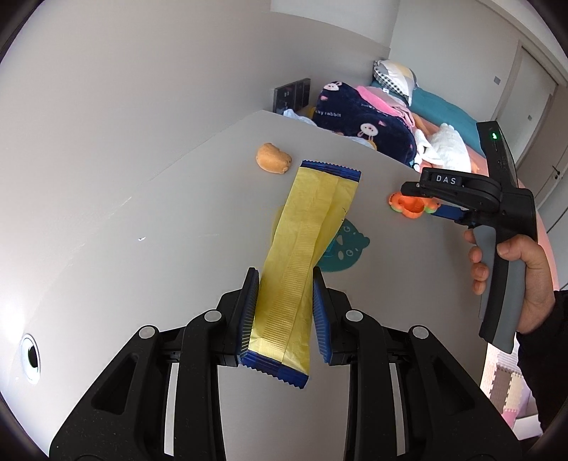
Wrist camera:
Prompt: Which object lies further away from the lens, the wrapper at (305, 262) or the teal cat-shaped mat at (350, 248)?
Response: Of the wrapper at (305, 262) and the teal cat-shaped mat at (350, 248), the one farther from the camera is the teal cat-shaped mat.

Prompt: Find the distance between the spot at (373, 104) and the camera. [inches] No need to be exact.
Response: Relative to the camera, the spot at (373, 104) sits at a depth of 21 inches.

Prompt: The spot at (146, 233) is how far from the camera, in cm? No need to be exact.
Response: From where the picture was taken, the spot at (146, 233) is about 21 centimetres away.

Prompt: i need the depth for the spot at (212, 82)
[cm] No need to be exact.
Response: The z-distance from the camera to the spot at (212, 82) is 26 centimetres.

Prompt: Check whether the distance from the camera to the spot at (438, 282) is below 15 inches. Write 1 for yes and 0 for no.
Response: 1

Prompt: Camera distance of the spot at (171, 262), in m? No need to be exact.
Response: The estimated depth of the spot at (171, 262) from the camera is 0.19 metres.

